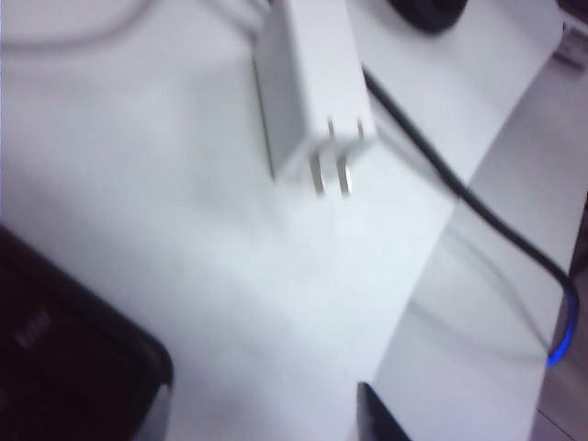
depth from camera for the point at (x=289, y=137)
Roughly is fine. ~165mm
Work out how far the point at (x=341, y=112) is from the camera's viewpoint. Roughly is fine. ~152mm
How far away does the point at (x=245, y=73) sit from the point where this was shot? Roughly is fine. ~198mm
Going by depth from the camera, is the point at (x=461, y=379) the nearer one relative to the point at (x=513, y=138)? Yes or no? yes
